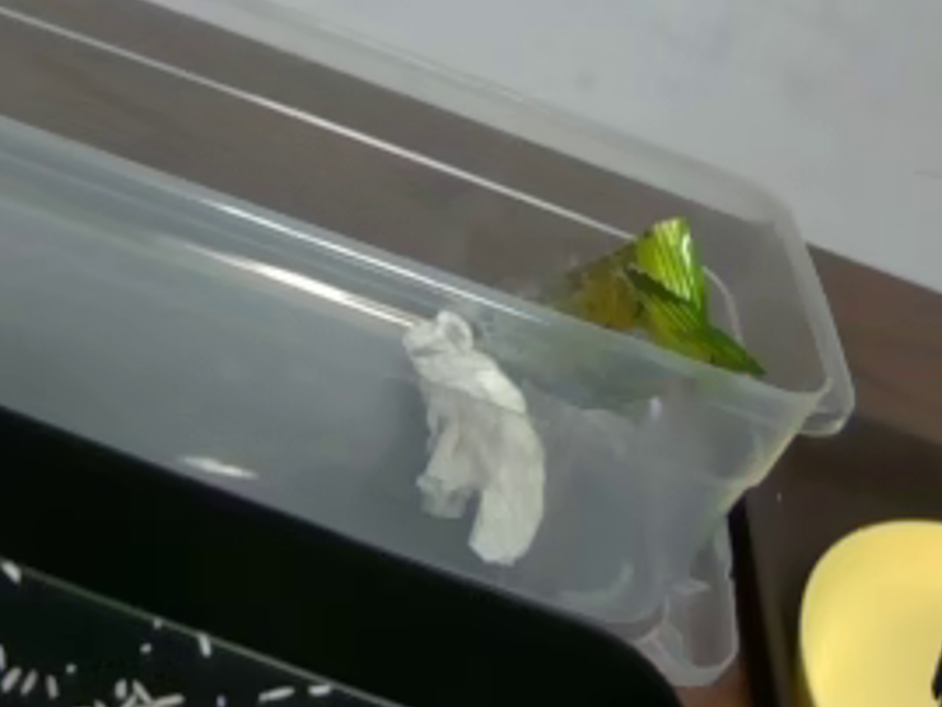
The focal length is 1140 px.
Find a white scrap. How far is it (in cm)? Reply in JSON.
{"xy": [485, 460], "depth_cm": 29.8}
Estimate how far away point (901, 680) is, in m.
0.349
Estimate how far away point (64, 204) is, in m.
0.269
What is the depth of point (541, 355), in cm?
27.4
